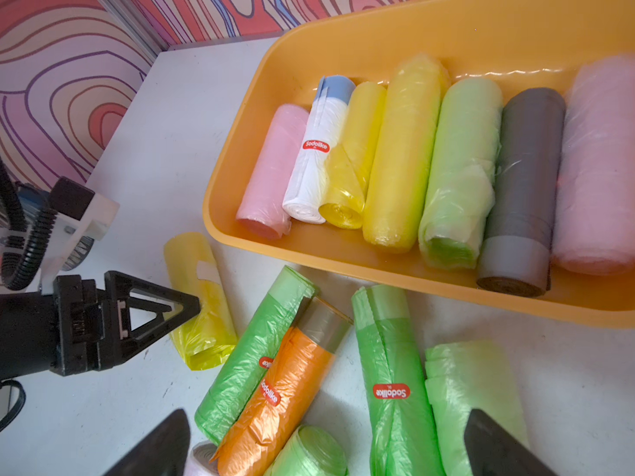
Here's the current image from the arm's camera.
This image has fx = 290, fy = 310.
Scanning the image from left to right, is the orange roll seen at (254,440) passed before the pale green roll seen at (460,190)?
yes
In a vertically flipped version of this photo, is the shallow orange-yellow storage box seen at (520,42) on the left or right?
right
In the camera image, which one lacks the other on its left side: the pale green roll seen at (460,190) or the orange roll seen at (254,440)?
the orange roll
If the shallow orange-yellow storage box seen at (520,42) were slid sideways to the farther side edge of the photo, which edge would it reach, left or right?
left
